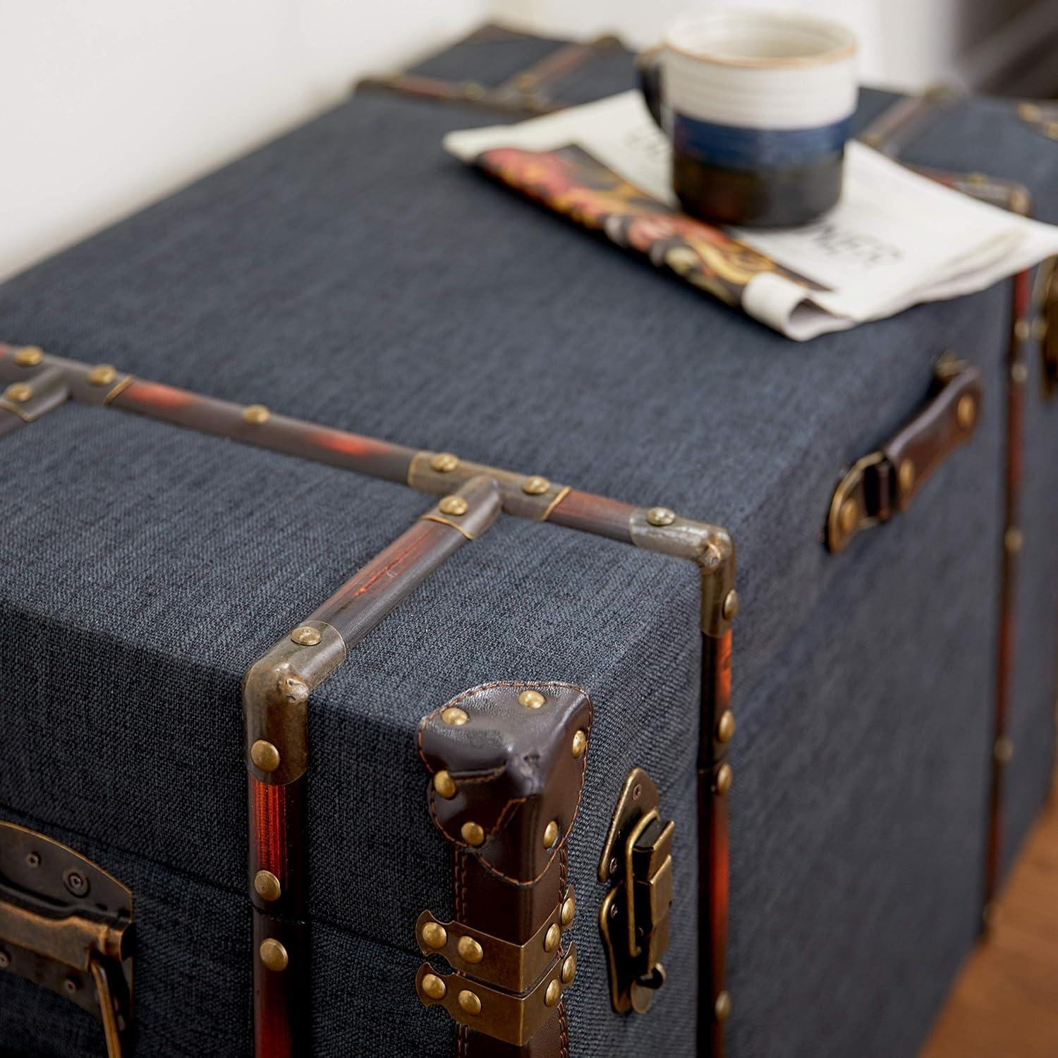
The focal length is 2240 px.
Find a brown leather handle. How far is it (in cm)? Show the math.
Position in the image: (907, 456)
Edges: (827, 545), (979, 372)
Apparent size = √((979 - 827)² + (545 - 372)²) = 230 px
Physical size ≈ 9.8 cm
Distance = focal length · physical size / apparent size = 2240 · 9.8 / 230 = 95.4 cm
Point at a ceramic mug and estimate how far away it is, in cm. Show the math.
Position in the image: (753, 112)
Edges: (721, 10), (789, 222)
Apparent size = √((789 - 721)² + (222 - 10)²) = 223 px
Physical size ≈ 9.9 cm
Distance = focal length · physical size / apparent size = 2240 · 9.9 / 223 = 99.4 cm
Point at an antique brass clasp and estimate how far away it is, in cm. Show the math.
Position in the image: (637, 893)
Edges: (633, 1009), (641, 768)
Apparent size = √((641 - 633)² + (1009 - 768)²) = 241 px
Physical size ≈ 8.7 cm
Distance = focal length · physical size / apparent size = 2240 · 8.7 / 241 = 80.9 cm
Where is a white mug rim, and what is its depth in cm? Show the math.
Position in the image: (757, 20)
Edges: (664, 35), (856, 41)
Apparent size = √((856 - 664)² + (41 - 35)²) = 192 px
Physical size ≈ 8.6 cm
Distance = focal length · physical size / apparent size = 2240 · 8.6 / 192 = 100.3 cm
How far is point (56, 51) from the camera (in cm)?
103.5
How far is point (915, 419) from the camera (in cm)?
96.6
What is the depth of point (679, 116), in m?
1.005
